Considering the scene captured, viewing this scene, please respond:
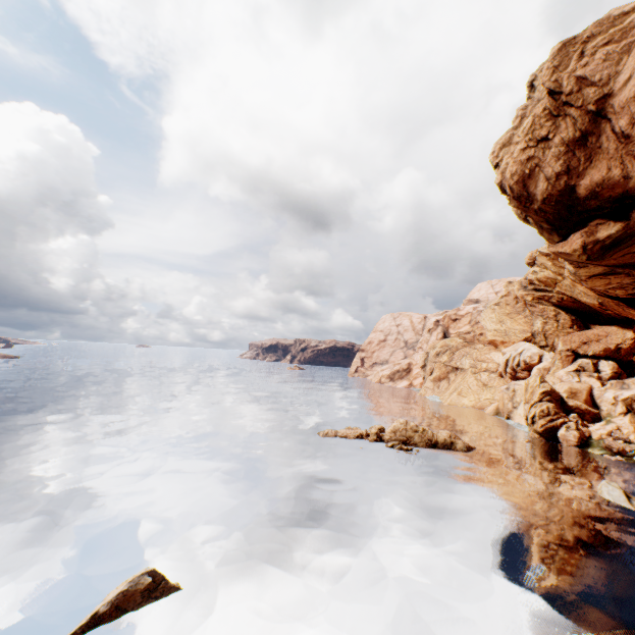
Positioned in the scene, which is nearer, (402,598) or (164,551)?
(402,598)

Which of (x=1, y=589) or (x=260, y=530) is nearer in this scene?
(x=1, y=589)

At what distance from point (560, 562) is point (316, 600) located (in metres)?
13.2

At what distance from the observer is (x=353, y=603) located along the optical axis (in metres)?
13.3

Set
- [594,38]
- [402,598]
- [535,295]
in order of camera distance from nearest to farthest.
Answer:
[402,598]
[594,38]
[535,295]

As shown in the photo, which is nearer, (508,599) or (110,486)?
(508,599)

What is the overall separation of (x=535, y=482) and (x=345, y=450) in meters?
16.8

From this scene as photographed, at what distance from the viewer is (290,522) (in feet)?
63.1

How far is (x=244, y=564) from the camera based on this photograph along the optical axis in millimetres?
15359

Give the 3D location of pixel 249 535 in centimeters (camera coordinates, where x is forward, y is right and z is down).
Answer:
(1766, -370, 1181)

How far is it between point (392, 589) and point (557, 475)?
961 inches

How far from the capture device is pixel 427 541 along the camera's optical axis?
18.0 metres

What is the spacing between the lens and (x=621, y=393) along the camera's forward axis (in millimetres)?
43169

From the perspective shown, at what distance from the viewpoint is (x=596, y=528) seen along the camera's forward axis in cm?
2066

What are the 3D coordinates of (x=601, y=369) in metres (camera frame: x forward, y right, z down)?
(47.63, 41.57, 7.63)

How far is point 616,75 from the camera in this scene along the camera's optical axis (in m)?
18.8

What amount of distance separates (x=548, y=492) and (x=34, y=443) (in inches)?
1756

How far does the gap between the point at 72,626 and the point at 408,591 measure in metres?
12.9

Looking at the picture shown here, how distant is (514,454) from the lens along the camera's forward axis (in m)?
35.8

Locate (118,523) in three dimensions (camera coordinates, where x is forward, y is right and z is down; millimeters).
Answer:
(18026, -10970, 11375)

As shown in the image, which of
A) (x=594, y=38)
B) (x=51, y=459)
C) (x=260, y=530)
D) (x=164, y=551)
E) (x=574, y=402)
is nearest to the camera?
(x=164, y=551)

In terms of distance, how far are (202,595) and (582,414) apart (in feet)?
165

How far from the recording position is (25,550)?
15.4 metres
